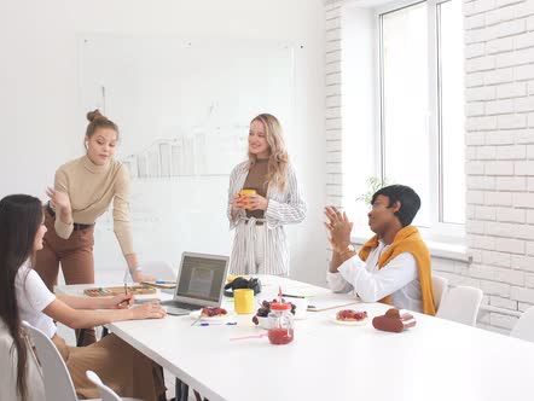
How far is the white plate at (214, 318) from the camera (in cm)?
318.4
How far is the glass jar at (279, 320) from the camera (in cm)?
275.6
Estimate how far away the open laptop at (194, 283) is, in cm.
346.5
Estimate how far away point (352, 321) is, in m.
2.980
